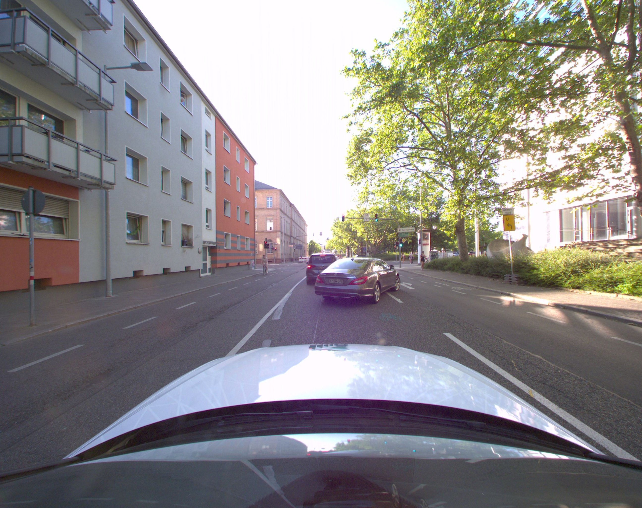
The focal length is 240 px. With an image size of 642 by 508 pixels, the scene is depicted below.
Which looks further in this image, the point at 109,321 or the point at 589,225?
the point at 589,225

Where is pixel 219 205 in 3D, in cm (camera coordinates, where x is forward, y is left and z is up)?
(1877, 832, 363)

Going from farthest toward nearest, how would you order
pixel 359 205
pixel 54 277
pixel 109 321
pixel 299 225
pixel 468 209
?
pixel 299 225
pixel 359 205
pixel 468 209
pixel 54 277
pixel 109 321

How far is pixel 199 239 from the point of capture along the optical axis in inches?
622

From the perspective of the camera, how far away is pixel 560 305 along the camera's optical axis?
7.03 meters

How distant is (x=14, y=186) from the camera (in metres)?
6.55

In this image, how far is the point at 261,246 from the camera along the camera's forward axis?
44.6m

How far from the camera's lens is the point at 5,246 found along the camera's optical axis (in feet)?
20.8

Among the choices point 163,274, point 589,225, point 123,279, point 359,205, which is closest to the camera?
point 123,279

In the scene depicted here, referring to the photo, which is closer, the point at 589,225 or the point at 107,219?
the point at 107,219

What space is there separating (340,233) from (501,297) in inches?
2517

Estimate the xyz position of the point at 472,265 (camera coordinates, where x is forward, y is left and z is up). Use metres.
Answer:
(14.63, -8.98, -0.78)

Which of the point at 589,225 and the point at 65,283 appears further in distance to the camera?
the point at 589,225

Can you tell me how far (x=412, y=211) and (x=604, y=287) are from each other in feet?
141

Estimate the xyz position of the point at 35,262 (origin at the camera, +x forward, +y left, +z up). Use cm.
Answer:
(698, 843, -28)

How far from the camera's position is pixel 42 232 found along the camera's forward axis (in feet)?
24.7

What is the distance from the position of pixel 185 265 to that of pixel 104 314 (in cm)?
796

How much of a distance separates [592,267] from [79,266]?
18.3 metres

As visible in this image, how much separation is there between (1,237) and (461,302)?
42.2ft

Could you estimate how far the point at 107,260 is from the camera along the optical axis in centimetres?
902

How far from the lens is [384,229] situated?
59637mm

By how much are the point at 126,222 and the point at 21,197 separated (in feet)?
10.6

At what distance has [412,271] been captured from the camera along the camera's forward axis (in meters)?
19.8
